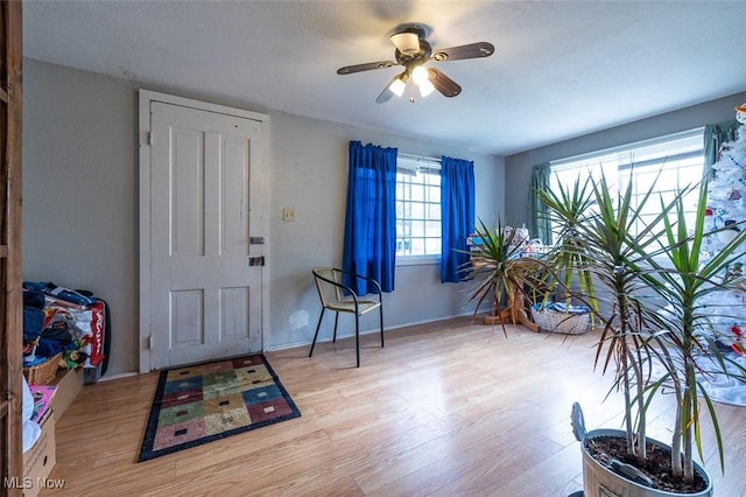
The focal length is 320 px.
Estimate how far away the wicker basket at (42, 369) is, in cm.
173.9
